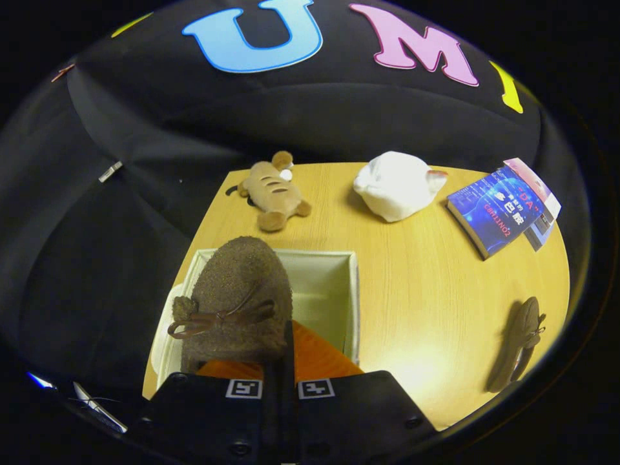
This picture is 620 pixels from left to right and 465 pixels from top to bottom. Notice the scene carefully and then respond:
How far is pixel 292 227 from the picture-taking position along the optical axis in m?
0.455

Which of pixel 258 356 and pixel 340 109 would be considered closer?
pixel 258 356

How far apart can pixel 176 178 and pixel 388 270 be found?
0.818 metres

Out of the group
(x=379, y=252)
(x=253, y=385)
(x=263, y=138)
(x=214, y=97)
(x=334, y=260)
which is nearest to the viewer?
(x=253, y=385)

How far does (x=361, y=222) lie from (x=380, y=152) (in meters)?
0.308

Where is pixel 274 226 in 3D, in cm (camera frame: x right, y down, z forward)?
(-7.3, -1.5, 42.9)

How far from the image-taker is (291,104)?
467 mm

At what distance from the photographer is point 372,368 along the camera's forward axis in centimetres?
25.3

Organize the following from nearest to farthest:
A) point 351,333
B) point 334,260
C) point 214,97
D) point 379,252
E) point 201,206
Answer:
point 351,333
point 334,260
point 379,252
point 214,97
point 201,206

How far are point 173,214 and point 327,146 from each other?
2.200ft

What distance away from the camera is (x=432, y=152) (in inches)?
21.27

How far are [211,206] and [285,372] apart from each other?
58.1 centimetres

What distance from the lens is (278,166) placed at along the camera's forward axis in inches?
20.86

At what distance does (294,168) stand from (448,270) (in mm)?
500

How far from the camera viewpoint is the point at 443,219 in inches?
15.86

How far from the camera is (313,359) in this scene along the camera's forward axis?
0.087 m

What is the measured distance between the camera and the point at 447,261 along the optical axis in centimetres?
34.4

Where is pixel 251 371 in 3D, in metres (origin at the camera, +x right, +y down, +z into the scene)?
(-0.024, 0.073, 0.074)

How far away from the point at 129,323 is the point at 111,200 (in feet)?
1.747

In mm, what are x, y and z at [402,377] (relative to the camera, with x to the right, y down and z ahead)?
(156, 253, 231)

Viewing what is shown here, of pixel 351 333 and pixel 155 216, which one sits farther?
pixel 155 216

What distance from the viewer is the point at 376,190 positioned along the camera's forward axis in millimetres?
359

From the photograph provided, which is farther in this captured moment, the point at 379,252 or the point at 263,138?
the point at 263,138
